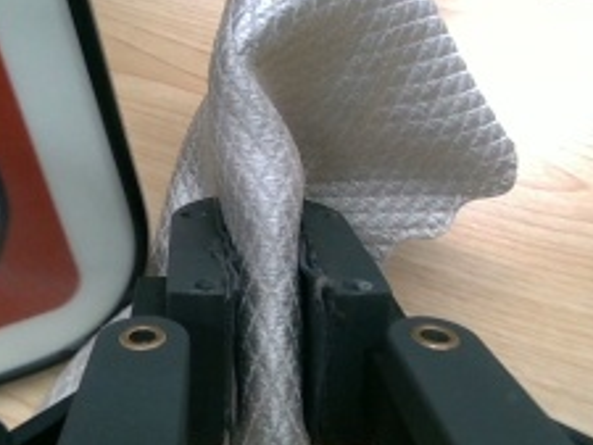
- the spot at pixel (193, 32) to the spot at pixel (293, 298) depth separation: 89 millimetres
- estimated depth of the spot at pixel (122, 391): 59 millimetres
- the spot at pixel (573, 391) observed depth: 118 millimetres
